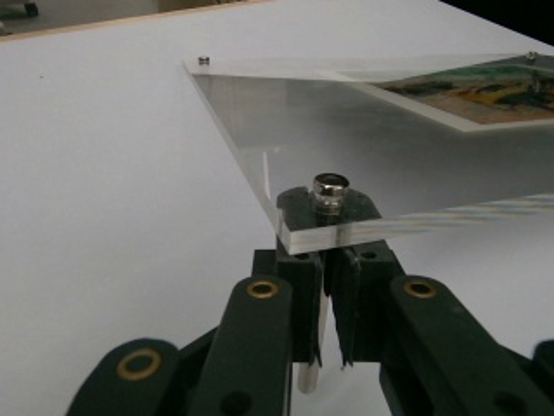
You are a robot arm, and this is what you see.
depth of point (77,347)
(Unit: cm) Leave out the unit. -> 13.1
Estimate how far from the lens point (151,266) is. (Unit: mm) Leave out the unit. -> 158
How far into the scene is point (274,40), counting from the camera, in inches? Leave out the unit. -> 12.9
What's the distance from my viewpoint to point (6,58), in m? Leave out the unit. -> 0.263
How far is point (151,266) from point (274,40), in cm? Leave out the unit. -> 24.5
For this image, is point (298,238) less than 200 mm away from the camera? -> yes
